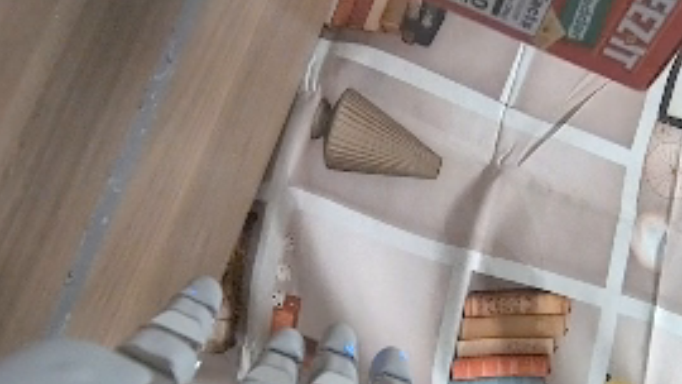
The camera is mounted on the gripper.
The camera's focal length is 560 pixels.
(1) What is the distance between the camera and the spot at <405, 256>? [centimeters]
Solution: 56.5 cm
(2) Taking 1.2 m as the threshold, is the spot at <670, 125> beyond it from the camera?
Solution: no
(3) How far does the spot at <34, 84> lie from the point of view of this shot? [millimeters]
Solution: 208 mm
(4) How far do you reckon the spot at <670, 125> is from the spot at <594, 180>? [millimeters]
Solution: 109 mm
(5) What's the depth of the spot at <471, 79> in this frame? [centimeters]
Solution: 59.1 cm
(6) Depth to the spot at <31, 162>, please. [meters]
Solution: 0.218 m
